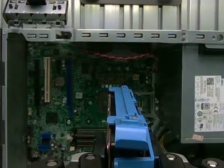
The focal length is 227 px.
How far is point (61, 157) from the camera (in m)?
0.443
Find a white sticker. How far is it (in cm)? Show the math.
Position in the image: (210, 97)
Edges: (209, 76), (209, 131)
Span in pixels = 131 − 76 = 55 px
Real span ≈ 7.7 cm
Distance from the camera = focal length × real span / span in pixels = 227 × 7.7 / 55 = 31.8 cm
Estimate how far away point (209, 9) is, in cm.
47.1
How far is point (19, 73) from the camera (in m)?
0.374
